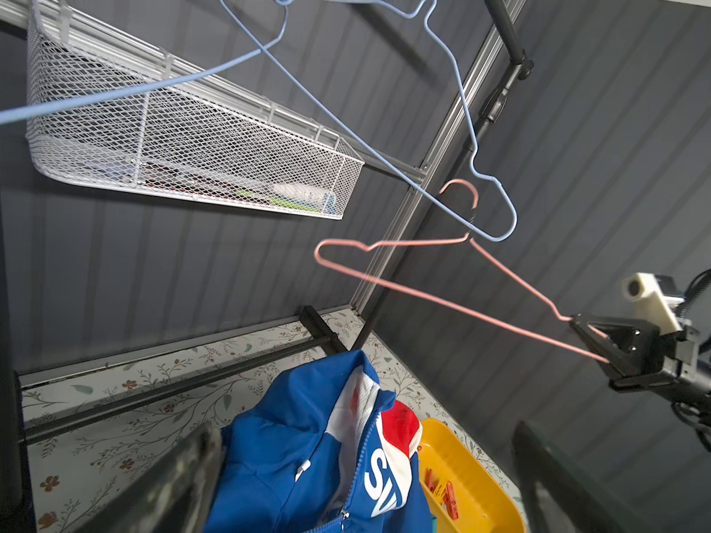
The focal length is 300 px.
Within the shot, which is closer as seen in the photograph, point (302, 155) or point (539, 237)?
point (302, 155)

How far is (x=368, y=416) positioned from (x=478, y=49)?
0.839m

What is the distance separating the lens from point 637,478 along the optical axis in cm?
60.6

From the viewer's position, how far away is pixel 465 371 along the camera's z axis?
0.831m

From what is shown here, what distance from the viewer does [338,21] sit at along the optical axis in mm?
472

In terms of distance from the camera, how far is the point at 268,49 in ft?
1.418

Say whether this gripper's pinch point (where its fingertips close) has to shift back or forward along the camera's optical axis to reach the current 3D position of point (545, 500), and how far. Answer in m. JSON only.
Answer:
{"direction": "back", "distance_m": 0.018}

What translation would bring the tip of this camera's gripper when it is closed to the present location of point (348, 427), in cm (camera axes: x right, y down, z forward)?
(-1.0, 11.6, 23.6)

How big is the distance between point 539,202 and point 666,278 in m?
0.368

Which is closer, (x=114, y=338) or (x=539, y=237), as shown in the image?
(x=114, y=338)

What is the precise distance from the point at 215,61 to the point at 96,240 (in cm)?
28.8

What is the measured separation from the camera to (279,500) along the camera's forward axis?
262mm

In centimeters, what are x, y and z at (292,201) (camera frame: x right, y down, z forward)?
(-10.1, -9.8, 48.6)

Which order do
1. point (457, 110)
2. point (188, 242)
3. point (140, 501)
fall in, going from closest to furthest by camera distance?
point (140, 501) < point (188, 242) < point (457, 110)

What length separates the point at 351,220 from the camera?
79.9cm

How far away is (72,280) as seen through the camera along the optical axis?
0.443 meters

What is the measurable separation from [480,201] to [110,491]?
2.871 ft

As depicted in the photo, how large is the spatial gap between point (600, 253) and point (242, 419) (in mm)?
741

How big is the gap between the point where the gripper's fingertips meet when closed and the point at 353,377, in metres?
0.268

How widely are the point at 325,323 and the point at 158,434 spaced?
41.3cm

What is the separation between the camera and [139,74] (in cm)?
32.6

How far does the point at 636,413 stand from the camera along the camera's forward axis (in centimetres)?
60.3

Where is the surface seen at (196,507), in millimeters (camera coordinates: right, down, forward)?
(-44, 63, 84)

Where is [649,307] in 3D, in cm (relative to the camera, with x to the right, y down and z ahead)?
(36.9, 4.8, 36.5)

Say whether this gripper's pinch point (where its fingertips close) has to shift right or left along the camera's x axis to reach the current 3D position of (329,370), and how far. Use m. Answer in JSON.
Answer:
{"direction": "left", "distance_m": 0.034}

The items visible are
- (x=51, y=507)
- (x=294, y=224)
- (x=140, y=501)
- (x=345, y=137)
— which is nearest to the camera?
(x=140, y=501)
